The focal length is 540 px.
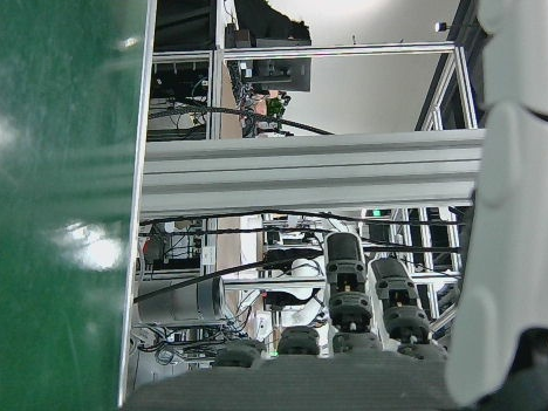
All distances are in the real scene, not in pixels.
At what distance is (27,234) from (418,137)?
0.327m

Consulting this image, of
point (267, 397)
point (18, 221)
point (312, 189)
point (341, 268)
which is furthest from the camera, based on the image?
point (312, 189)

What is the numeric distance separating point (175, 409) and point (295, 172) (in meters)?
0.359

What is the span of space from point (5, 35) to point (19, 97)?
19 millimetres

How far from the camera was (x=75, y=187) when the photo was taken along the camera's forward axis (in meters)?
0.219

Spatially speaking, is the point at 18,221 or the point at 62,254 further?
the point at 62,254

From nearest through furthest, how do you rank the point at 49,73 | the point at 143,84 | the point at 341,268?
the point at 49,73 → the point at 341,268 → the point at 143,84

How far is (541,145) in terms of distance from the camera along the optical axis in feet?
0.227

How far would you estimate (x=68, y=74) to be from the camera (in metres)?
0.215

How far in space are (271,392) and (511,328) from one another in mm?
41

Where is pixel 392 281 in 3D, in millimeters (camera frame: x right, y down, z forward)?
(51, 33, 230)

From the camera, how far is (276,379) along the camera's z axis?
94 mm

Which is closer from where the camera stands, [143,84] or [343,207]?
[143,84]

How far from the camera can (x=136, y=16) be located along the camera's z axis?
0.314 metres

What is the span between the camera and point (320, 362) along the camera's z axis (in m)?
0.100

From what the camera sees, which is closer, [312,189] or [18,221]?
[18,221]

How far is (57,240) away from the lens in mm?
201

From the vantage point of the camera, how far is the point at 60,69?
0.682ft

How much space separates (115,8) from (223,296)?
720 mm

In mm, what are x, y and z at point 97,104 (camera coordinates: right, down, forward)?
(-79, -45, 247)

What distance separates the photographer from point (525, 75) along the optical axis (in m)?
0.073

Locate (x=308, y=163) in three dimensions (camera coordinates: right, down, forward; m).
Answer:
(0.028, -0.034, 0.438)

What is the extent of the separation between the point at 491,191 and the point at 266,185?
371 mm
